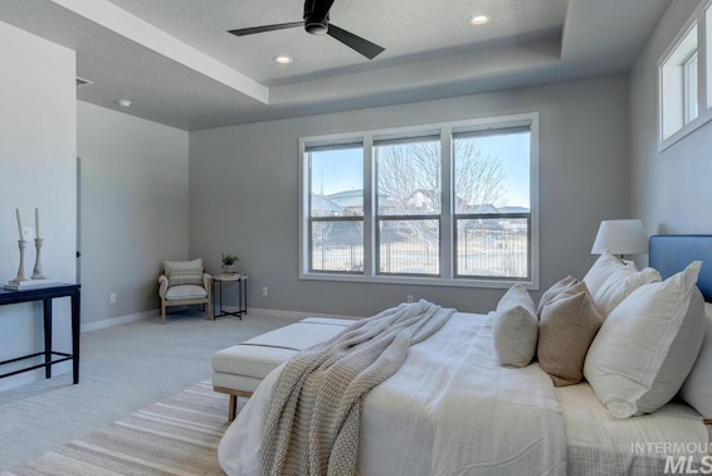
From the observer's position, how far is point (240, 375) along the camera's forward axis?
2377 millimetres

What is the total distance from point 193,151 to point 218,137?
53 centimetres

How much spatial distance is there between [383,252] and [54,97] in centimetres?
373

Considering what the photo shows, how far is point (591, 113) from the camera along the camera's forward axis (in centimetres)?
423

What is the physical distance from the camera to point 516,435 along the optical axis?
4.52ft

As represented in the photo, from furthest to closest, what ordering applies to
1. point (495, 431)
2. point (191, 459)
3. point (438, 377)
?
point (191, 459), point (438, 377), point (495, 431)

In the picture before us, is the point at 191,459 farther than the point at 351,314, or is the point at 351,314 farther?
the point at 351,314

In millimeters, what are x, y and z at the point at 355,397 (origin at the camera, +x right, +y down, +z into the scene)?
(-3, 624, 1598)

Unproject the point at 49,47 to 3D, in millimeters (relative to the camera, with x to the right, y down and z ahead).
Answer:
(-2556, -1590, 3350)

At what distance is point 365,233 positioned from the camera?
5.30 metres

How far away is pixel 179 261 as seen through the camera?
20.3 feet

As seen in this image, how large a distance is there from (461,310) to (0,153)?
4.55 metres

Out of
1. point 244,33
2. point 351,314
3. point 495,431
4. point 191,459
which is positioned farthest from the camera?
point 351,314

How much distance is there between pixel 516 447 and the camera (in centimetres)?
136

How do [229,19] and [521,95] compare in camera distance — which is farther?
[521,95]

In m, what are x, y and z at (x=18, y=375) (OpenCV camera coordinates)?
(-2.69, 1.09, 3.21)

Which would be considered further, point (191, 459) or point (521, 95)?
point (521, 95)

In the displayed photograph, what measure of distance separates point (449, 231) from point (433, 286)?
70 cm

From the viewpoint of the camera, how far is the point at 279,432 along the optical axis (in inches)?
66.8

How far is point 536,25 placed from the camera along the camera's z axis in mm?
3563

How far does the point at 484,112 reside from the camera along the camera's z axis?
463 cm

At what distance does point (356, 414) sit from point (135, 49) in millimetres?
3557

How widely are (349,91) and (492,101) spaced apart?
64.4 inches
